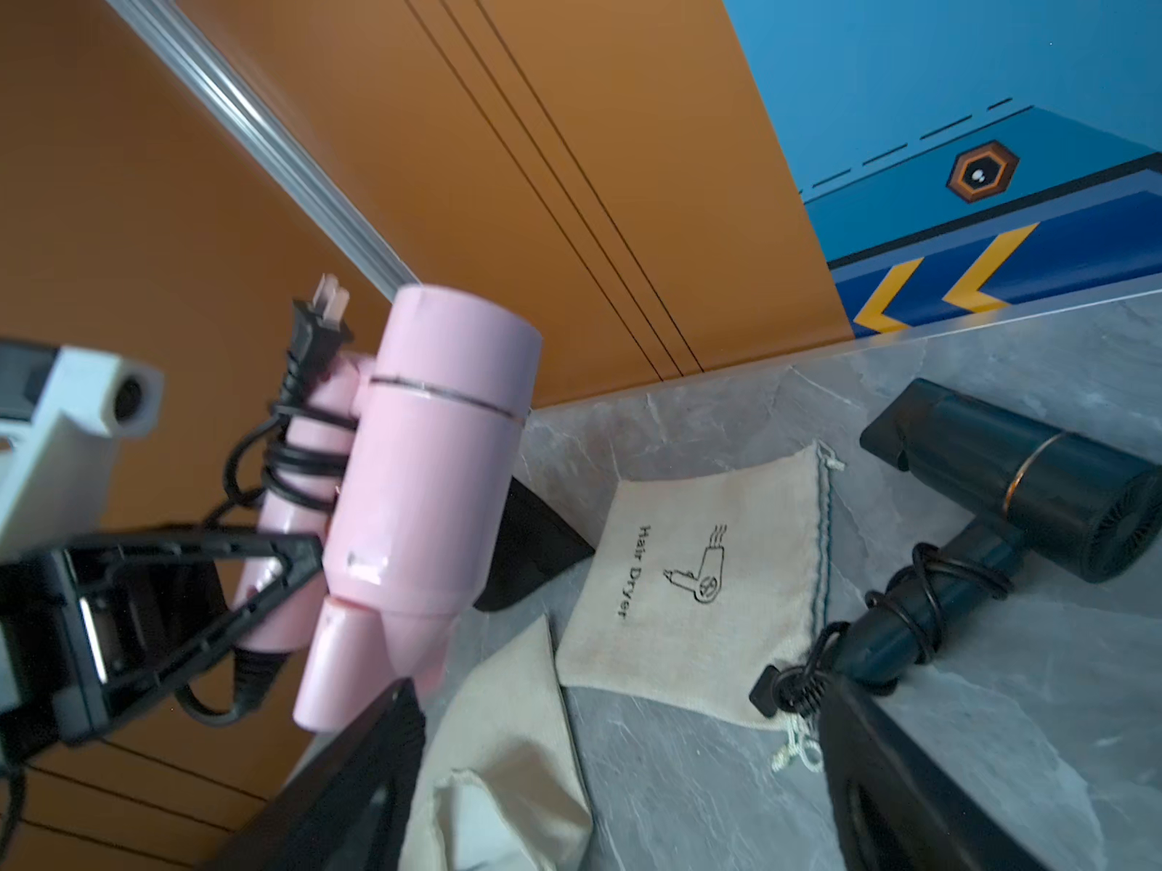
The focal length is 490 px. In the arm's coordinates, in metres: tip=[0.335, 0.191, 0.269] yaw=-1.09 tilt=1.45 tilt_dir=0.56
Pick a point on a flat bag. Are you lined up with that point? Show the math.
Flat bag: at (691, 574)
Where the gripper would land, going straight down: below the picture
Offset right in the picture ≈ -0.092 m
Offset up in the picture ≈ 0.240 m
Picture right, in the arm's axes = (cos(yaw), sin(yaw)) = (cos(-1.09), sin(-1.09)) = (0.462, -0.887)
Picture up, in the arm's axes = (-sin(yaw), cos(yaw)) = (0.887, 0.462)
Move = offset right × picture right + offset up × picture up = -0.092 × (0.462, -0.887) + 0.240 × (0.887, 0.462) = (0.170, 0.192) m
Target = tip + move = (0.335, 0.191) + (0.170, 0.192) = (0.505, 0.383) m
Length of the move = √(0.170² + 0.192²) = 0.256 m
Lined up (within 0.02 m)? 0.256 ≥ 0.02, so no
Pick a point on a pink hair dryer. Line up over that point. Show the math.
Pink hair dryer: at (428, 454)
Where the gripper would land, going straight down: below the picture
Offset right in the picture ≈ -0.069 m
Offset up in the picture ≈ 0.096 m
Picture right, in the arm's axes = (cos(yaw), sin(yaw)) = (cos(-1.09), sin(-1.09)) = (0.462, -0.887)
Picture up, in the arm's axes = (-sin(yaw), cos(yaw)) = (0.887, 0.462)
Move = offset right × picture right + offset up × picture up = -0.069 × (0.462, -0.887) + 0.096 × (0.887, 0.462) = (0.053, 0.106) m
Target = tip + move = (0.335, 0.191) + (0.053, 0.106) = (0.388, 0.297) m
Length of the move = √(0.053² + 0.106²) = 0.119 m
Lined up already (within 0.02 m)? 0.119 ≥ 0.02, so no
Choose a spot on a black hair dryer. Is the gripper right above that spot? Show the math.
Black hair dryer: at (1033, 490)
Where the gripper would land, going straight down: below the picture
Offset right in the picture ≈ 0.139 m
Offset up in the picture ≈ 0.151 m
Picture right, in the arm's axes = (cos(yaw), sin(yaw)) = (cos(-1.09), sin(-1.09)) = (0.462, -0.887)
Picture up, in the arm's axes = (-sin(yaw), cos(yaw)) = (0.887, 0.462)
Move = offset right × picture right + offset up × picture up = 0.139 × (0.462, -0.887) + 0.151 × (0.887, 0.462) = (0.198, -0.054) m
Target = tip + move = (0.335, 0.191) + (0.198, -0.054) = (0.533, 0.137) m
Length of the move = √(0.198² + (-0.054)²) = 0.205 m
Lined up (within 0.02 m)? 0.205 ≥ 0.02, so no
